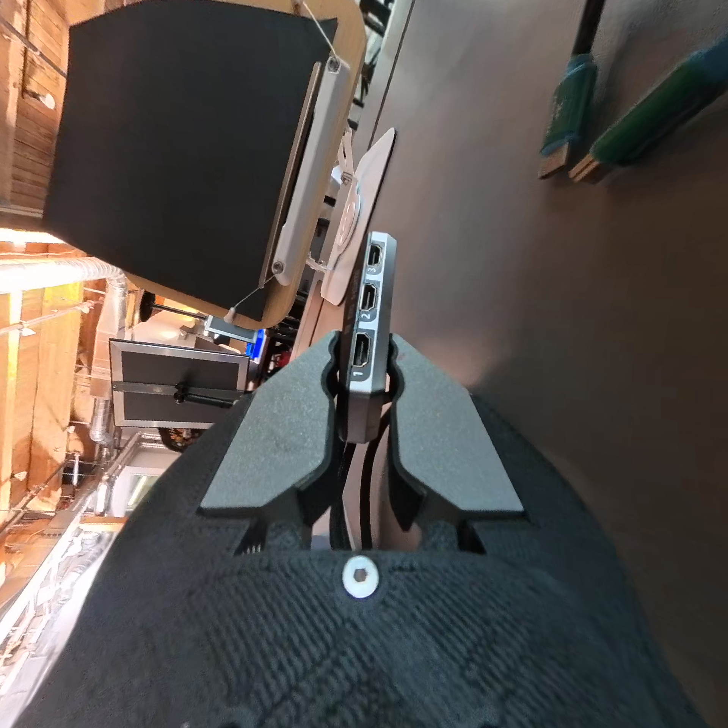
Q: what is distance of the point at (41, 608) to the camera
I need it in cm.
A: 457.3 centimeters
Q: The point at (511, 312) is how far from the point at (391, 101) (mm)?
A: 430 millimeters
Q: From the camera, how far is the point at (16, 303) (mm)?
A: 3142 millimeters
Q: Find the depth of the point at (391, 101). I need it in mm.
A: 414 millimeters
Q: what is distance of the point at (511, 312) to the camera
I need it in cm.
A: 14.1 centimeters
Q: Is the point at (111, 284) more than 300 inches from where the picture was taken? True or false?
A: False
